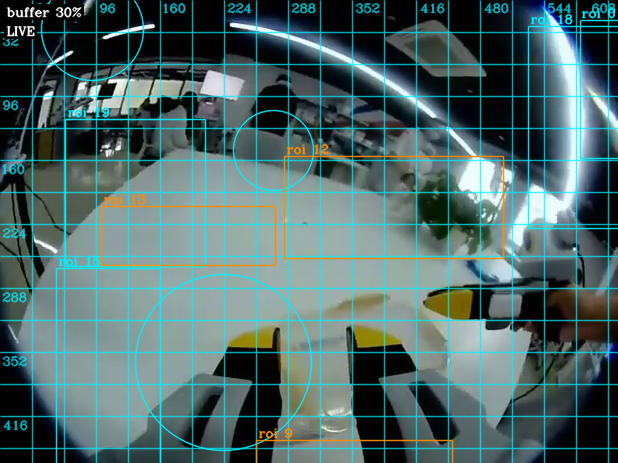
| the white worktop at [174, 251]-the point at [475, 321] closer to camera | The white worktop at [174, 251]. |
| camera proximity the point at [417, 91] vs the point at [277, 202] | The point at [277, 202]. |
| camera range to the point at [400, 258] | 50 centimetres. |
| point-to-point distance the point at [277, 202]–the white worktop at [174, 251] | 34 centimetres. |
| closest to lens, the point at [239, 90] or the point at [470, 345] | The point at [470, 345]. |
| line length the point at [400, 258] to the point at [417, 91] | 392 centimetres. |
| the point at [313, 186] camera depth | 85 centimetres. |
